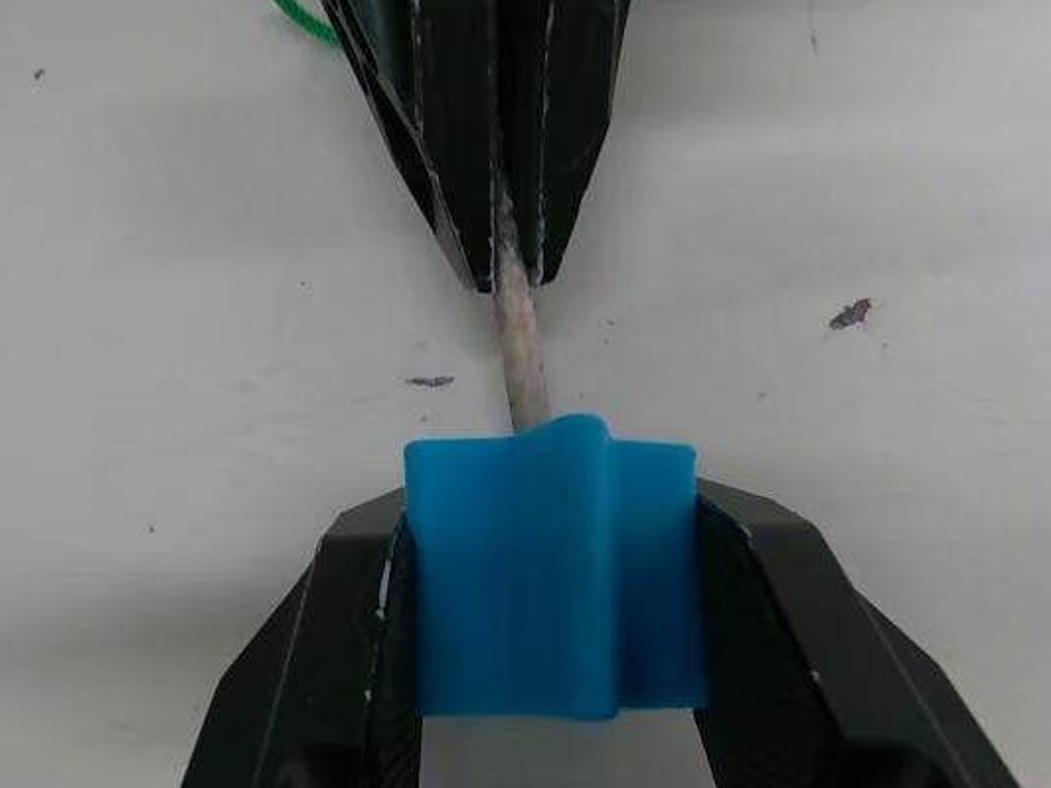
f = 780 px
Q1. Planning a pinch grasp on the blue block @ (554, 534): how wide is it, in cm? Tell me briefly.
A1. The blue block @ (554, 534) measures 2.9 centimeters across.

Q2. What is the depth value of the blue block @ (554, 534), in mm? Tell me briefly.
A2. The distance from the camera to the blue block @ (554, 534) is 77 millimeters.

